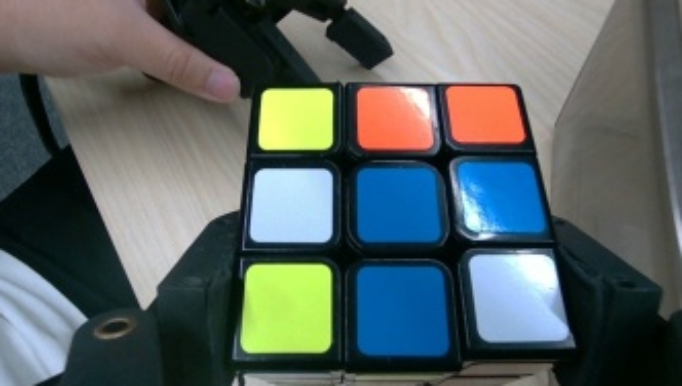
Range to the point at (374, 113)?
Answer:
9.1 centimetres
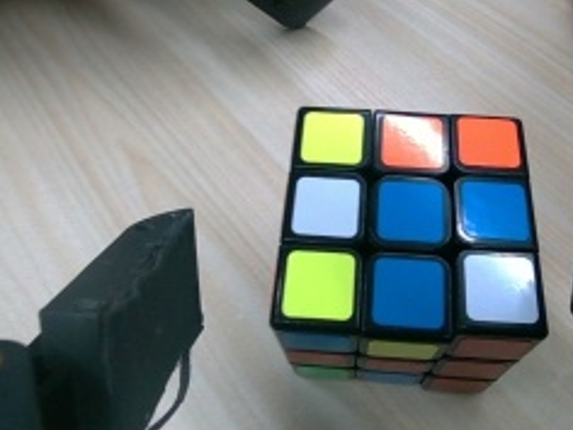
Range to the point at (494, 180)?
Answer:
11.5 centimetres
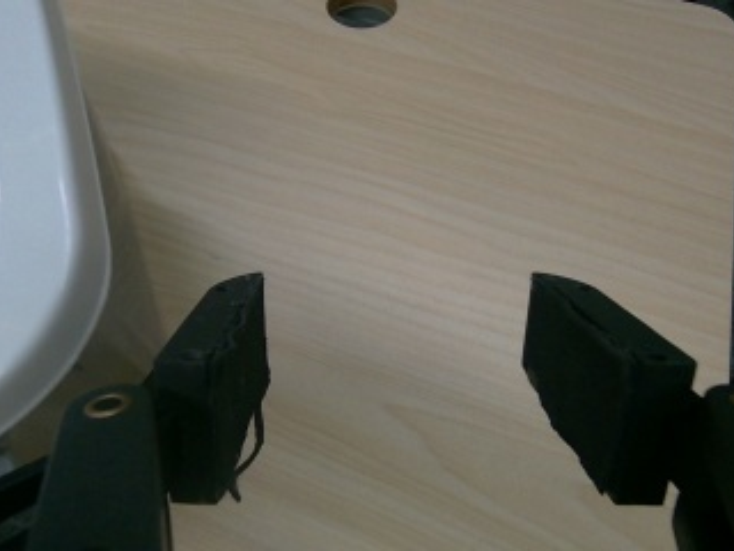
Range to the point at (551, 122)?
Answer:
30.2 centimetres
